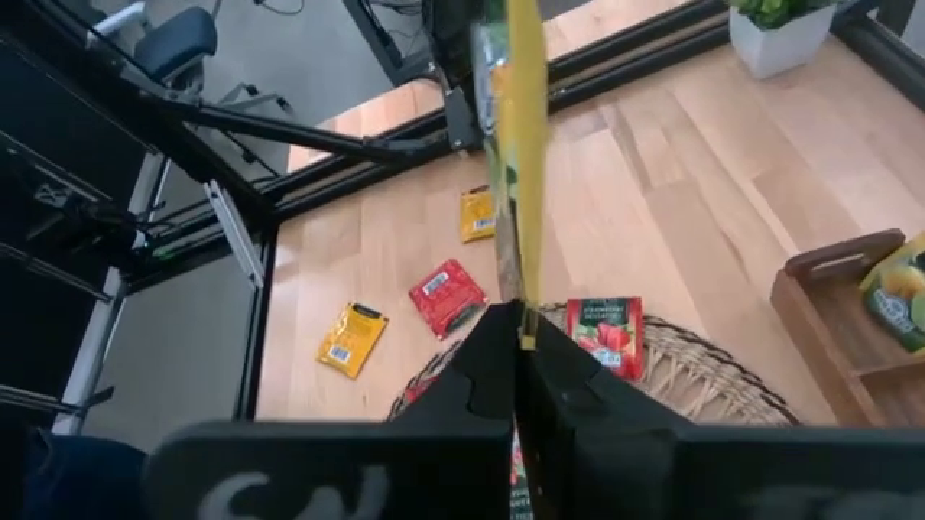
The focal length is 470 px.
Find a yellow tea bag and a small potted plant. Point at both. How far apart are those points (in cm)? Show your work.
Yellow tea bag: pixel (351, 338), depth ≈ 52.5 cm
Small potted plant: pixel (778, 28), depth ≈ 43.8 cm
Difference across the image ≈ 52.0 cm
Depth difference = 52.5 - 43.8 = 8.7 cm
Straight-line distance = √(difference across the image² + depth difference²) = √(52.0² + 8.7²) = 52.7 cm
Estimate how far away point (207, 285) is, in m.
2.101
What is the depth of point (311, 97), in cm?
249.0
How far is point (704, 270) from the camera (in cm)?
41.7
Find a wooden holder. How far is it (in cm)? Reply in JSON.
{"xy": [869, 374], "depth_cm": 30.6}
